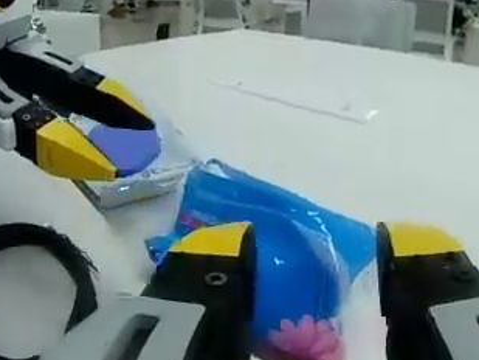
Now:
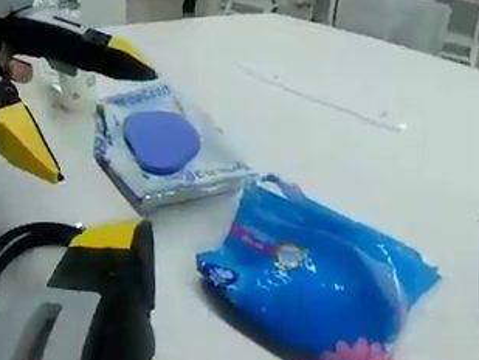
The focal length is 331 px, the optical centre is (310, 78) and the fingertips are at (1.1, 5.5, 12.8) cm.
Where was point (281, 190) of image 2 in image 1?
[222, 171]
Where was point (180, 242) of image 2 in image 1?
[139, 234]
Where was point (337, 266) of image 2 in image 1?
[276, 240]
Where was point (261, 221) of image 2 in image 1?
[202, 202]
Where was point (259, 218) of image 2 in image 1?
[201, 199]
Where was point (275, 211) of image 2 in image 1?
[215, 191]
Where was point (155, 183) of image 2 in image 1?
[116, 183]
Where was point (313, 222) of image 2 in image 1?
[251, 198]
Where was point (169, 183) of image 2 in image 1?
[126, 181]
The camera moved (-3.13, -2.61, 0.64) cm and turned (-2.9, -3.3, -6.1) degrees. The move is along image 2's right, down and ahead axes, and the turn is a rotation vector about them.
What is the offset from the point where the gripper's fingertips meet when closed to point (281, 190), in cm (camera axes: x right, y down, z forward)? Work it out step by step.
Match in image 1: (222, 171)
Lens distortion: small
With the camera's turn undone = (222, 171) rotated by (2.9, 3.3, 6.1) degrees = (235, 143)
Disparity in y = 143 - 190 = -47 px
Pixels from centre = 143 - 78 = 65 px
Depth = (focal length * move down - pixels from centre * move ahead) / disparity = (331 * (-2.61) - 65 * 0.64) / (-47) = (-863.91 - 41.6) / (-47) = -905.51 / (-47) = 19.3 cm
Right of the camera ~ -1.8 cm
Down from the camera ~ 6.8 cm
Offset = (right, down, depth) - fingertips = (-1.8, 6.8, 19.3) - (1.1, 5.5, 12.8) = (-2.9, 1.3, 6.5) cm
Is that point where the fingertips would close? no
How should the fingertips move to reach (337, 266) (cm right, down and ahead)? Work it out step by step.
Match in image 1: (276, 240)
Lens distortion: too large to triangulate
Depth by eye ~ 15.6 cm
Right of the camera ~ 1.4 cm
Down from the camera ~ 10.1 cm
Offset = (right, down, depth) - fingertips = (1.4, 10.1, 15.6) - (1.1, 5.5, 12.8) = (0.3, 4.6, 2.8) cm
Is that point where the fingertips would close? no
